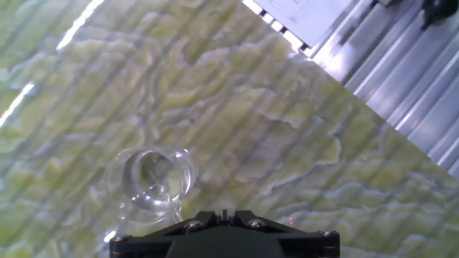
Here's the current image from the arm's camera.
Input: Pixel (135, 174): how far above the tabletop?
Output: 24 millimeters
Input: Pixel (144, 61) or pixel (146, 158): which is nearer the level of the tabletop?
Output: pixel (144, 61)
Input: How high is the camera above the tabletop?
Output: 496 millimeters
